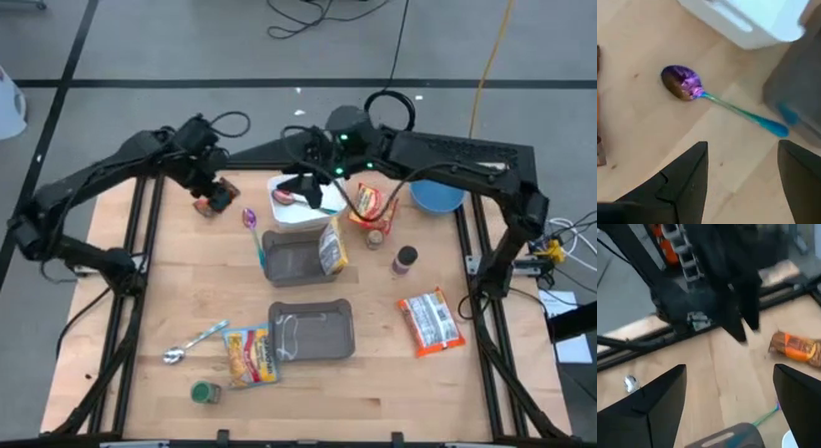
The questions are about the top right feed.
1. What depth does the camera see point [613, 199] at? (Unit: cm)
Approx. 26.1 cm
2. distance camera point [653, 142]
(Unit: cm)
Approx. 27.0 cm
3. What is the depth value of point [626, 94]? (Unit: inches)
Approx. 10.3 in
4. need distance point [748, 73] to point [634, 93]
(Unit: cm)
Approx. 13.4 cm
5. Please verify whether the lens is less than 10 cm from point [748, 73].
No
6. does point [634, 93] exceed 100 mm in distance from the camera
Yes
